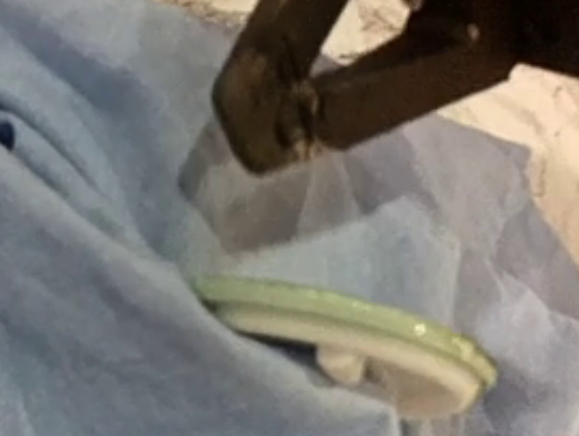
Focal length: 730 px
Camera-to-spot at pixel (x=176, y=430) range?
3.8 inches
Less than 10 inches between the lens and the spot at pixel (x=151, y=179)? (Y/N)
Y
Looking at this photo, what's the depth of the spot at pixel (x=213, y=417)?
3.8 inches
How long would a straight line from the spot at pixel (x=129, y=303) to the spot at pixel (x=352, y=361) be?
1.3 inches
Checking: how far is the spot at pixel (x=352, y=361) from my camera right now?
4.1 inches
